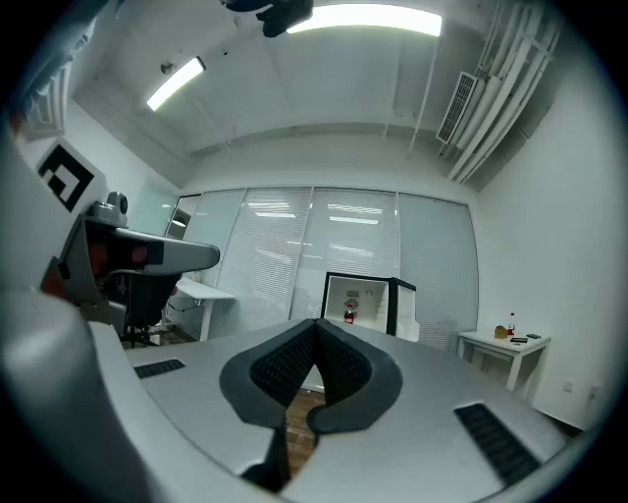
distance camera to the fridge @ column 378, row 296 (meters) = 1.0
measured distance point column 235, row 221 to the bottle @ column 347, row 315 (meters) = 1.9
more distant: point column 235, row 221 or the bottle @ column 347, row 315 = point column 235, row 221
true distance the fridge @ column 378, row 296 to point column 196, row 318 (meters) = 2.4
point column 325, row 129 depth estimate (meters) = 2.1
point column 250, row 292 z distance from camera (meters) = 1.6
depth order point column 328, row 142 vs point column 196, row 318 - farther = point column 328, row 142
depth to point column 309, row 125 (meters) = 2.1
